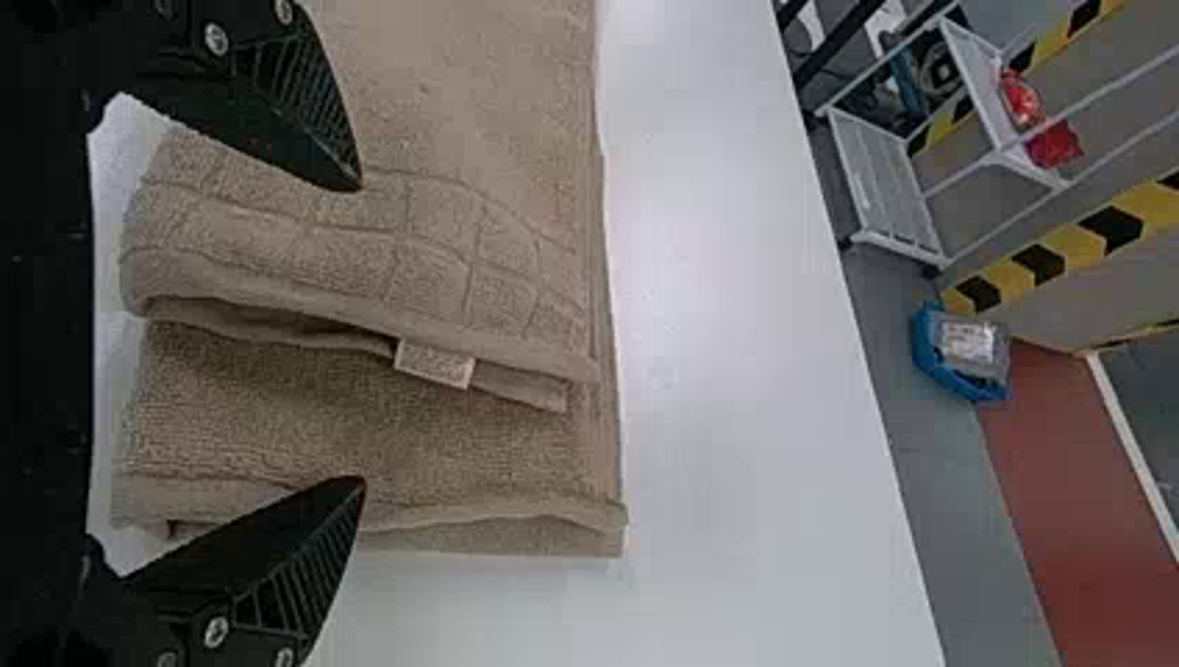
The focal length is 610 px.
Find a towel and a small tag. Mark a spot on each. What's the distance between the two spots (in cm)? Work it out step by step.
Towel: at (287, 279), depth ≈ 18.7 cm
Small tag: at (440, 368), depth ≈ 20.4 cm
Offset across the image ≈ 5.2 cm
Depth offset = 20.4 - 18.7 = 1.7 cm
Straight-line distance = √(offset across the image² + depth offset²) = √(5.2² + 1.7²) = 5.5 cm
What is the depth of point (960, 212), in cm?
196.0
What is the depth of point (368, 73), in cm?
23.9
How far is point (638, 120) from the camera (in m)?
0.363
